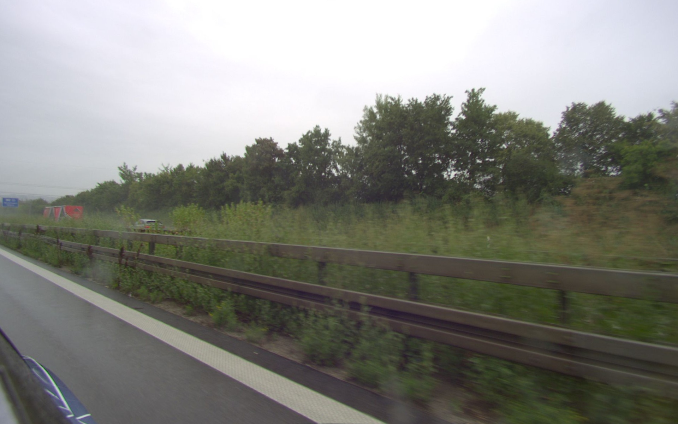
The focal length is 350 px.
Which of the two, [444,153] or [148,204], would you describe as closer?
[444,153]

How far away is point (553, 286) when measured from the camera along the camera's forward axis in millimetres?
2678

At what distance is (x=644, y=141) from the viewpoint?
943 inches

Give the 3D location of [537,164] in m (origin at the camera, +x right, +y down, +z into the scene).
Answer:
(15.36, -3.38, 26.54)

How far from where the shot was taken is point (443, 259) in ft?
12.3

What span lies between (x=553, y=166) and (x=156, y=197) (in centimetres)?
6692

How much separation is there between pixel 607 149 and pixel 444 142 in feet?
37.9

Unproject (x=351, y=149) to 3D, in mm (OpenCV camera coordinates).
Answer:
(1993, -6611, 39413)

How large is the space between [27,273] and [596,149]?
107ft

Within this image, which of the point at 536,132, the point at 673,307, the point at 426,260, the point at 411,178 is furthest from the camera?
the point at 411,178

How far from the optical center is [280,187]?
4632cm

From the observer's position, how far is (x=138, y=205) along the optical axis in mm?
74428

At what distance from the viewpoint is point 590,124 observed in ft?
85.3

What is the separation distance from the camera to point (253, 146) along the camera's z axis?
159ft

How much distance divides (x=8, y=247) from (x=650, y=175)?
123 ft

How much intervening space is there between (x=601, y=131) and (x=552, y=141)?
435 centimetres

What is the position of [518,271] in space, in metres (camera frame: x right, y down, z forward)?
(1.48, 0.48, 2.82)

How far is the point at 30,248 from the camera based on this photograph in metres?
16.0

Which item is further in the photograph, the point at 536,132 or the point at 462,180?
the point at 462,180

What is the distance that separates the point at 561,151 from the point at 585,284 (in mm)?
29371

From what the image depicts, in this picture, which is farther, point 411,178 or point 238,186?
point 238,186

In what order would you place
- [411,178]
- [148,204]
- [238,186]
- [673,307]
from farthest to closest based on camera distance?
[148,204] → [238,186] → [411,178] → [673,307]

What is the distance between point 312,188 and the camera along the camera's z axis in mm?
43065
